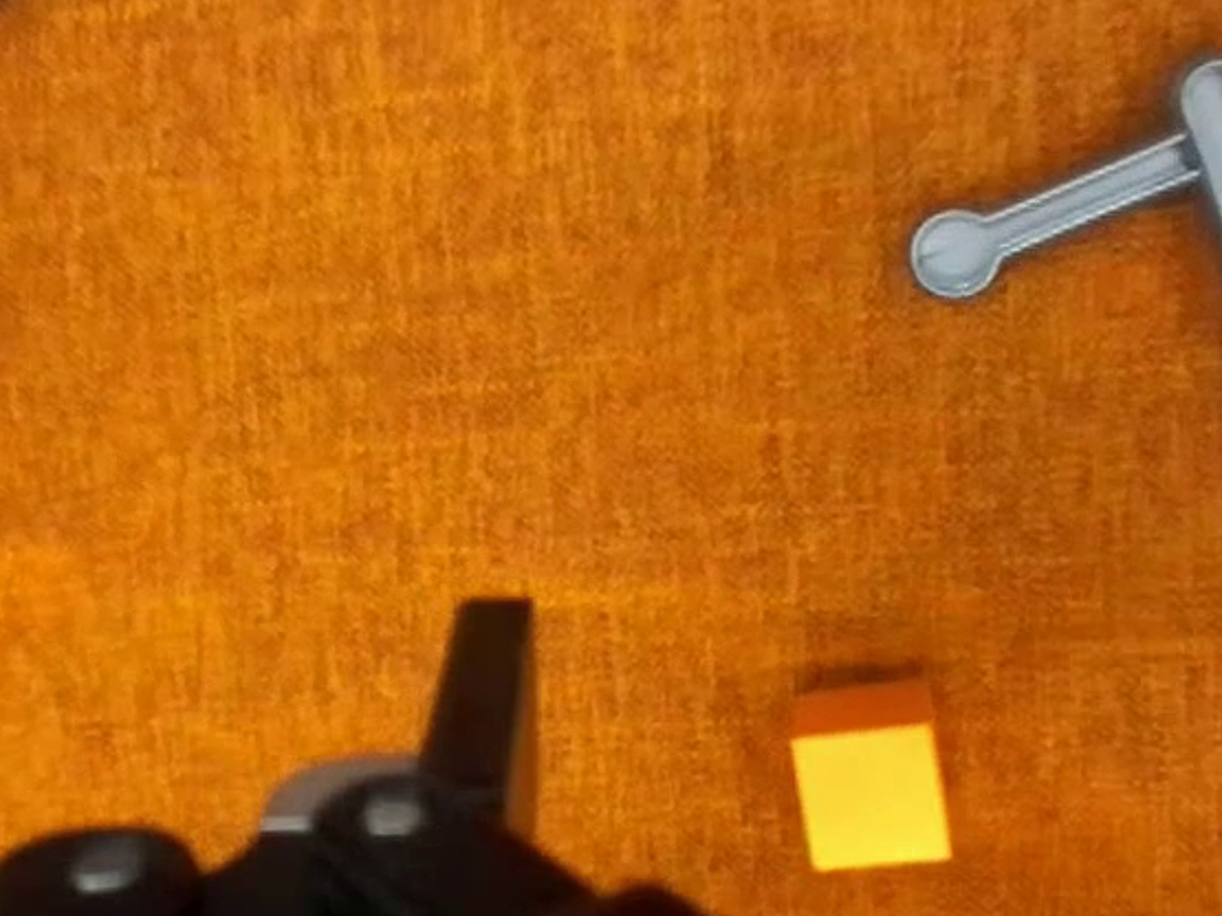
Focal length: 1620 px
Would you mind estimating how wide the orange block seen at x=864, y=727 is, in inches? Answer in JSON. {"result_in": 1.0}
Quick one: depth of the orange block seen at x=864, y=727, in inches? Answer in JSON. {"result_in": 11.0}
